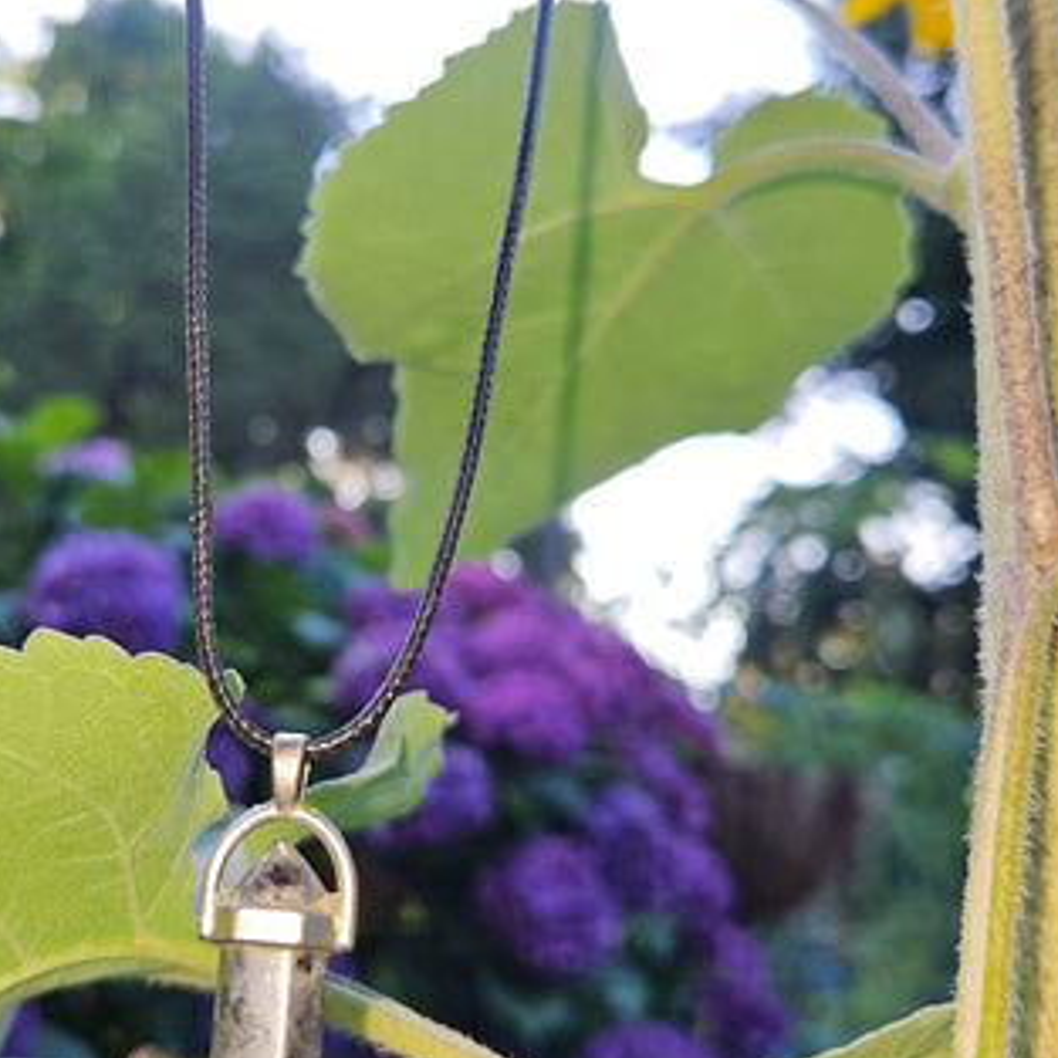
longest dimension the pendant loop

1.8 cm.

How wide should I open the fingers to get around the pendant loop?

1.3 cm.

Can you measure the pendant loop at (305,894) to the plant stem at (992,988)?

6.1 cm.

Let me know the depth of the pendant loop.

21.6 cm.

